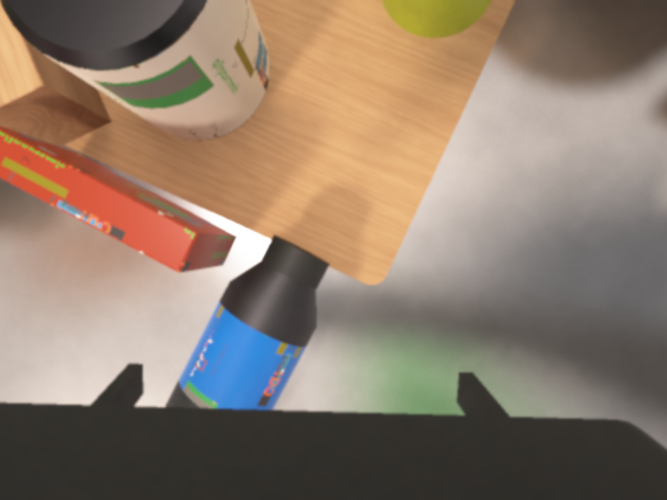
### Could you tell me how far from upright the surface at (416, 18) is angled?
approximately 0°

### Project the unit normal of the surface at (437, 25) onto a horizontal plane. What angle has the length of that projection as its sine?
approximately 90°

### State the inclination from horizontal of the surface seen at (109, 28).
approximately 0°

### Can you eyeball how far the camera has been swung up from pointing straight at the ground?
approximately 1°

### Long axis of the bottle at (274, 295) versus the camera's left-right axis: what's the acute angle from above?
approximately 62°

